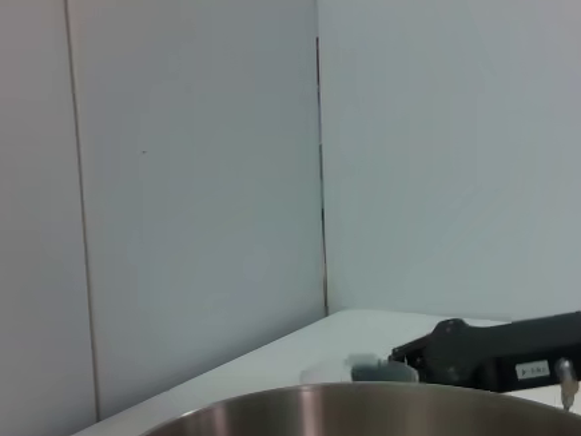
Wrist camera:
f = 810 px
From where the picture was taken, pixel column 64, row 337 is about 60.5 cm away.
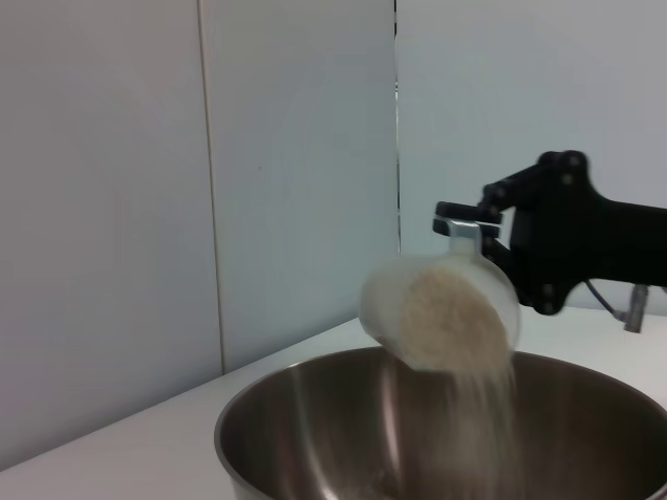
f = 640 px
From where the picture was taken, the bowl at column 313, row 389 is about 38.0 cm away.
